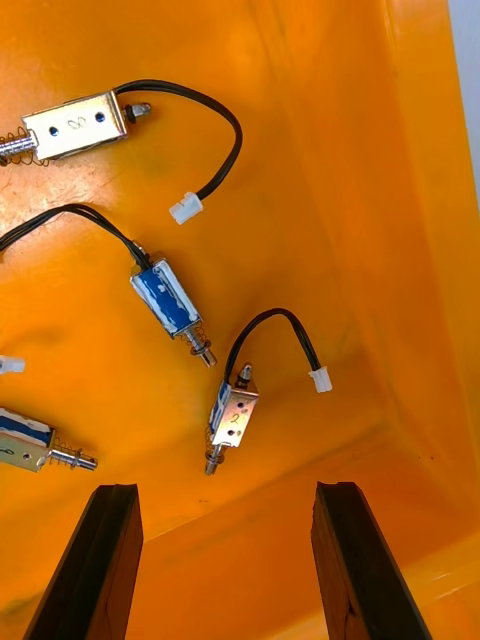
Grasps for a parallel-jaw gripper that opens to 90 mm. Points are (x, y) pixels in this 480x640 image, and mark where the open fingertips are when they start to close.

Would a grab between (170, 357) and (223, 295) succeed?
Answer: Yes

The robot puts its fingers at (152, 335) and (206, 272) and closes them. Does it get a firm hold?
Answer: Yes

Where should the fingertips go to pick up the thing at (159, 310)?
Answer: [[134, 329], [208, 266]]

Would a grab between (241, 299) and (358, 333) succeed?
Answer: No

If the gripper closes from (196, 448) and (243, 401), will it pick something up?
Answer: No

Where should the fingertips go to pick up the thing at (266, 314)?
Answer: [[192, 373], [271, 401]]

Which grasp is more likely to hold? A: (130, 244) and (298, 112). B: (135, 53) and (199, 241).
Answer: B

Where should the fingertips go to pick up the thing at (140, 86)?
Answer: [[162, 66], [212, 220]]

